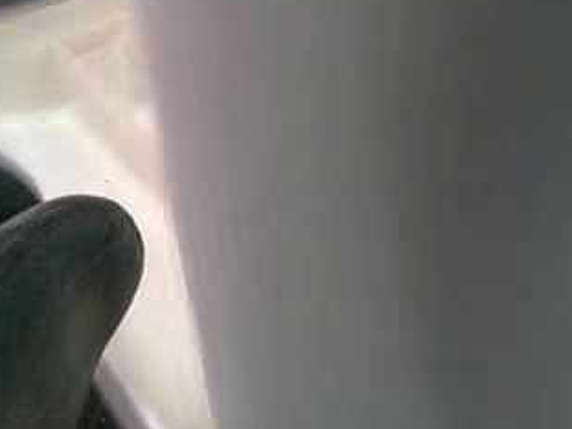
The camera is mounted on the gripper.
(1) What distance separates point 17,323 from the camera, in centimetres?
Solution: Roughly 7.7cm from the viewpoint.
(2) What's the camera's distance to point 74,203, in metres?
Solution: The depth is 0.073m.
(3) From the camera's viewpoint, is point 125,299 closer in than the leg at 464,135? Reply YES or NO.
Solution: NO
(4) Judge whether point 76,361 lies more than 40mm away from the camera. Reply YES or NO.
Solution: YES
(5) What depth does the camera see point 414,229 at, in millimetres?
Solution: Around 54mm.
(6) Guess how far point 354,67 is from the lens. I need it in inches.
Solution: It's 2.1in away.
